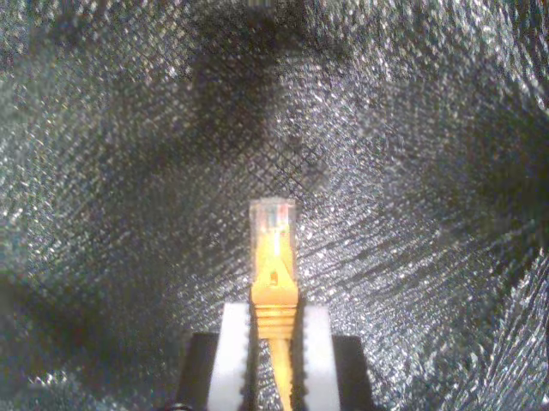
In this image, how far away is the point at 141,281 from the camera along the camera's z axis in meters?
0.427

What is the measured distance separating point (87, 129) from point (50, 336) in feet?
0.566

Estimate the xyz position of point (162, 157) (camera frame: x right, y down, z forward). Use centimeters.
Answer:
(-9.5, -3.7, 42.0)

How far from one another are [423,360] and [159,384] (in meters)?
0.216

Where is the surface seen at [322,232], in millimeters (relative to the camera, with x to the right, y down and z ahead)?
(34, 24, 427)

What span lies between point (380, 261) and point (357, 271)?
0.021m

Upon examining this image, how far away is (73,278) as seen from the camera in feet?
1.404

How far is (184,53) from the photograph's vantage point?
1.335 feet

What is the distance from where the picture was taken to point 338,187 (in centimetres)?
42.4

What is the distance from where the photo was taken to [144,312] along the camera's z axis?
428 millimetres

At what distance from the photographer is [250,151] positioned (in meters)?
0.419

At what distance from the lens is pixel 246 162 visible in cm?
42.1

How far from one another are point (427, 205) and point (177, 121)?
8.38 inches

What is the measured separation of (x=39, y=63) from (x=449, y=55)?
0.319 metres

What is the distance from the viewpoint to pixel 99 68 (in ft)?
1.339

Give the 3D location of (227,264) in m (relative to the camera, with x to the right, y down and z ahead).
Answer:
(-0.043, 0.050, 0.427)

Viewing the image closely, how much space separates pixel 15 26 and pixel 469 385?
0.460 metres

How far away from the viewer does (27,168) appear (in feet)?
1.379
